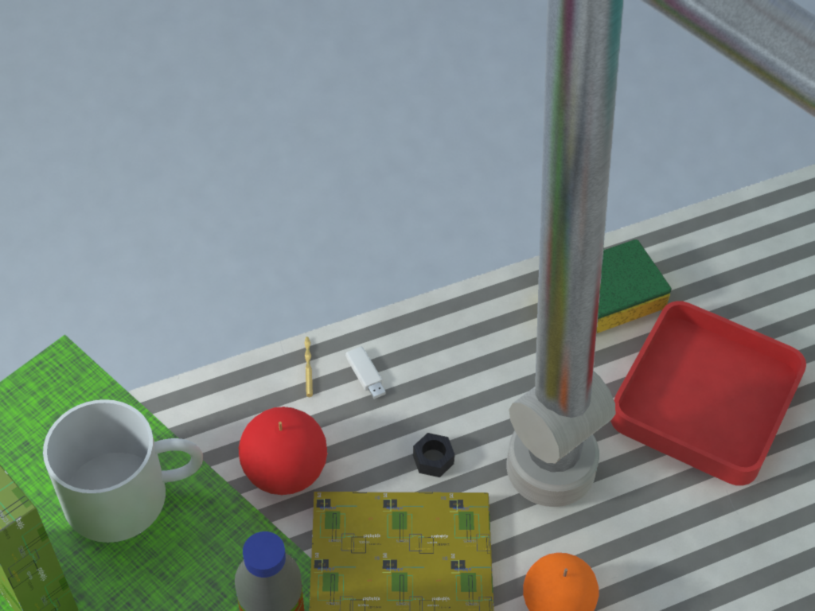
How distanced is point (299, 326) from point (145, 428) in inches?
51.53

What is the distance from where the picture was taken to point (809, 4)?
2.975 meters

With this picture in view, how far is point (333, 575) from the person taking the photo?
112.8cm

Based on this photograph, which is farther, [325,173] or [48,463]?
[325,173]

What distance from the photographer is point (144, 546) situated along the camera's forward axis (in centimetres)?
115.4

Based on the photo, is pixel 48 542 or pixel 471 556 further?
pixel 471 556

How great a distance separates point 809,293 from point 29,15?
2066mm

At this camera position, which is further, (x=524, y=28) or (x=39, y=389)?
(x=524, y=28)

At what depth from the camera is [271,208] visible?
2605mm

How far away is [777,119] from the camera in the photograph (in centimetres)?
276.7

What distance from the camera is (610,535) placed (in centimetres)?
116.8

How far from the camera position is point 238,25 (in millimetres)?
2904

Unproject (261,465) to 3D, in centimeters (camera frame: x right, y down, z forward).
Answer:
(-12.1, 13.2, 113.9)

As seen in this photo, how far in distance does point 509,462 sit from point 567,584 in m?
0.135

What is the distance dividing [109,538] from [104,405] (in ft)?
0.367

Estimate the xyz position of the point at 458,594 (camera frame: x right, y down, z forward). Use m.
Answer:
(0.042, 0.235, 1.120)

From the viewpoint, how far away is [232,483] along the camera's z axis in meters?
1.192

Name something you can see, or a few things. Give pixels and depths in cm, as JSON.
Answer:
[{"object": "tray", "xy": [708, 392], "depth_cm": 125.3}, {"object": "nut", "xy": [435, 445], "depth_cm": 120.8}]
